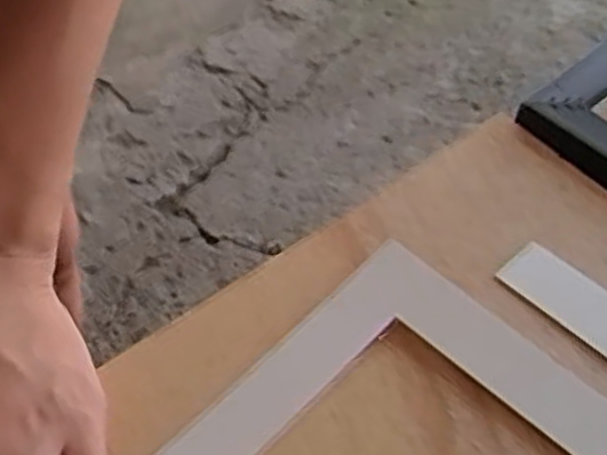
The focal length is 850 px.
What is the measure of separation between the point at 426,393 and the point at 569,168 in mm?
131

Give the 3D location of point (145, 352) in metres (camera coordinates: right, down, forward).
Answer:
(-0.062, 0.049, 0.323)

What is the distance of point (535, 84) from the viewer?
4.878 feet

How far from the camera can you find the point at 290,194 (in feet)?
4.45

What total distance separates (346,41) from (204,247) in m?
0.54

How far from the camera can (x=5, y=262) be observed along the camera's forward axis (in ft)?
0.97

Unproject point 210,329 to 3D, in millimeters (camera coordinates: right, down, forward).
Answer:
(-38, 41, 334)

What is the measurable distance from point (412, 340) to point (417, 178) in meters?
0.08

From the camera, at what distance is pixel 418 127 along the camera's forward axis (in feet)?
4.81

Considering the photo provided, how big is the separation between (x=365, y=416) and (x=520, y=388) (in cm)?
5.7

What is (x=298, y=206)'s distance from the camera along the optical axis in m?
1.35

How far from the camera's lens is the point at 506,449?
30.8 centimetres

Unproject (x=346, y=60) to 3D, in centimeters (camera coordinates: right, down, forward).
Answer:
(7.2, -30.1, 156.8)

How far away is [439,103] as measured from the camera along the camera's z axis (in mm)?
1492

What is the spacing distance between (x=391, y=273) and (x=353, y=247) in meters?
0.02

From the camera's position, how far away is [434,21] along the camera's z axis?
1664 mm

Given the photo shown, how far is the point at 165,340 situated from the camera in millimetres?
329
